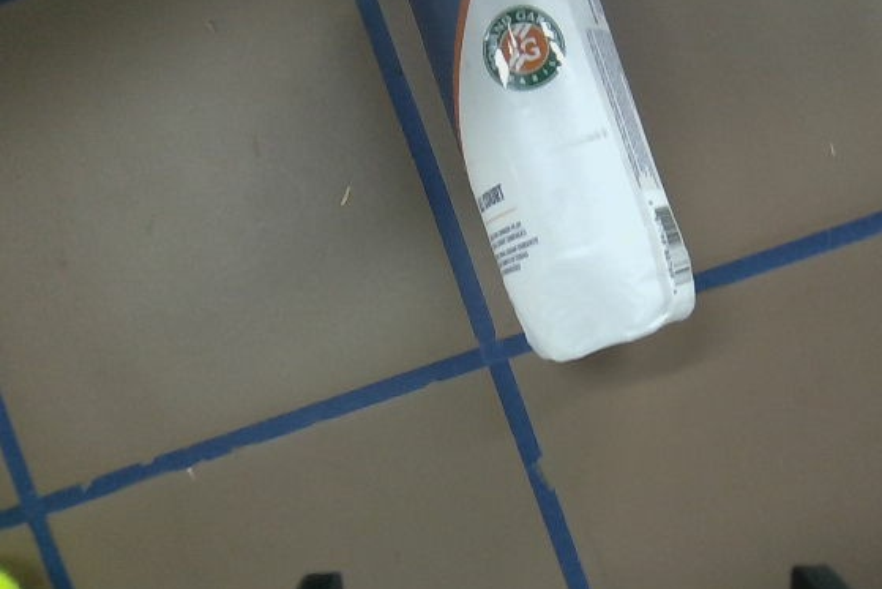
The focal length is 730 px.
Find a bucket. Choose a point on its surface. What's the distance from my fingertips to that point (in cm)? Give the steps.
Where the fingertips would meet: pixel (562, 587), depth ≈ 16.0 cm
Bucket: pixel (553, 149), depth ≈ 29.7 cm
Forward = object depth - fingertip depth = 29.7 - 16.0 = 13.7 cm
Right of the fingertips ≈ 0.7 cm
Down from the fingertips ≈ -12.8 cm
Total distance = √(forward² + right² + down²) = √(13.7² + 0.7² + (-12.8)²) = 18.8 cm
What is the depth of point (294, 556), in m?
0.381
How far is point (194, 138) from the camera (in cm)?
37.5
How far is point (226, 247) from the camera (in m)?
0.377
